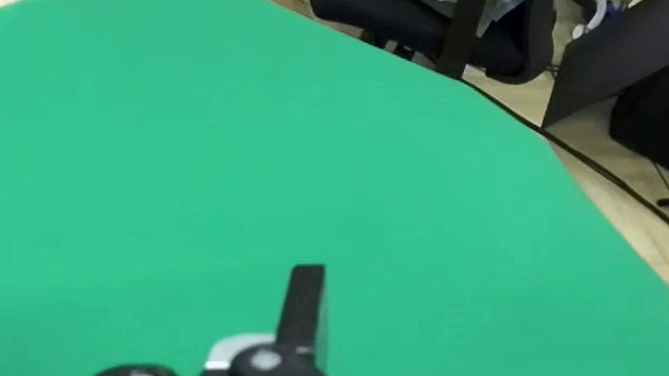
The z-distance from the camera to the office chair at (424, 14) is 1490 millimetres.
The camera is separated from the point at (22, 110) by 520 millimetres.
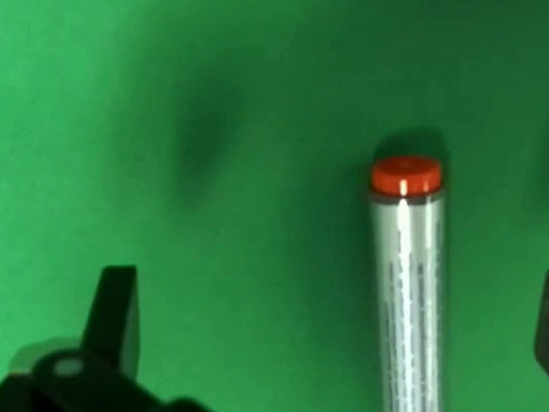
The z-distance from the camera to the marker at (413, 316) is 200 millimetres.
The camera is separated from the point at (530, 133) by 201 millimetres.
